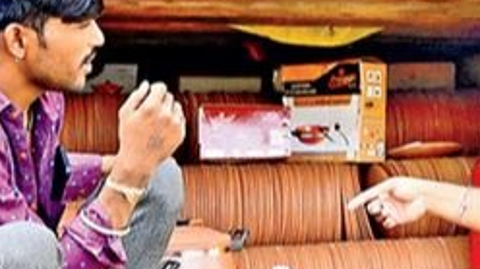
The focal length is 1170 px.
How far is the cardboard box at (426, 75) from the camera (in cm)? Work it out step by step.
Endpoints: (387, 77), (456, 77)
Physical size: about 32.3 cm
Apparent size = 456 - 387 = 69 px
Depth = focal length * physical size / apparent size = 1170 * 32.3 / 69 = 547.7 cm
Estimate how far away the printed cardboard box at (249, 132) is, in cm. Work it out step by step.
Endpoints: (196, 132), (289, 132)
Physical size: about 38.5 cm
Apparent size = 289 - 196 = 93 px
Depth = focal length * physical size / apparent size = 1170 * 38.5 / 93 = 484.4 cm
